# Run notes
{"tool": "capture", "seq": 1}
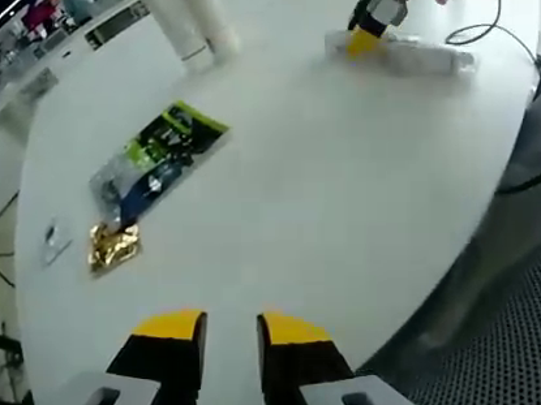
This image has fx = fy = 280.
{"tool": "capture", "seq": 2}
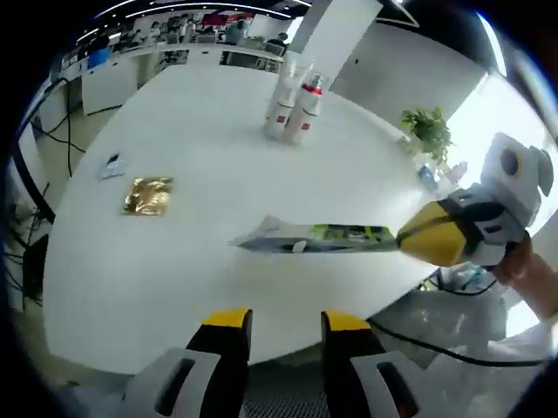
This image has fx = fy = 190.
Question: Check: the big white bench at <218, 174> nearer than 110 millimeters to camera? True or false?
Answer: False.

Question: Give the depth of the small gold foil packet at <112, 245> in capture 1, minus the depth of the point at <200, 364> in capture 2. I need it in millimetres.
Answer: 179 millimeters.

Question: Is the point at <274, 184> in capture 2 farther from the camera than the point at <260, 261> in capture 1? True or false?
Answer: True.

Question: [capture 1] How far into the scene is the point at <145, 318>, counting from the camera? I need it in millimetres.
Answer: 184 millimeters.

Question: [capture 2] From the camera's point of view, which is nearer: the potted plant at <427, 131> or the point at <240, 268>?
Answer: The point at <240, 268>.

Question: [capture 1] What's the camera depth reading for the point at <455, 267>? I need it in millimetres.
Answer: 150 millimeters.

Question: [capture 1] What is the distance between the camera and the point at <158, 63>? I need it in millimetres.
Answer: 445 millimeters.

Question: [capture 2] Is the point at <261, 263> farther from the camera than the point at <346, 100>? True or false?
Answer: False.

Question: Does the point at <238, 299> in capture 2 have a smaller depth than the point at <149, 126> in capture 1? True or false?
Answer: True.

